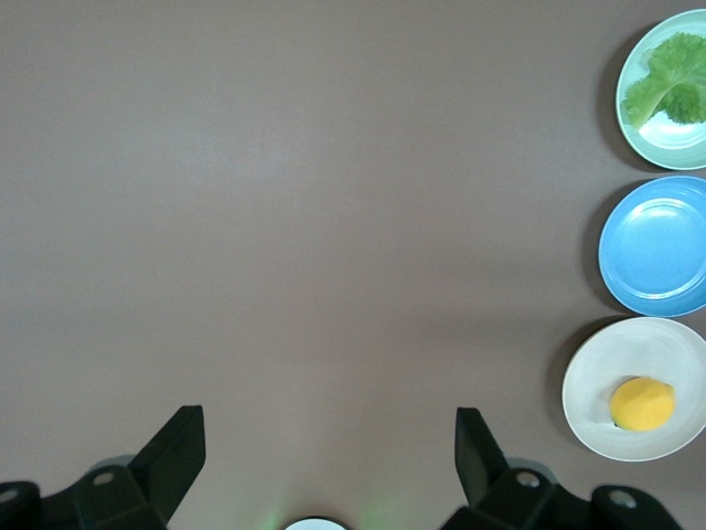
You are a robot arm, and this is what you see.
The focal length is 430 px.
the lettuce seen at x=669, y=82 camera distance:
56cm
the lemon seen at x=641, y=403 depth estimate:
60cm
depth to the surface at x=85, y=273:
64cm
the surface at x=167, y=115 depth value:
60cm
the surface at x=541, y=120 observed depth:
59cm
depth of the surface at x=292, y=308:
64cm
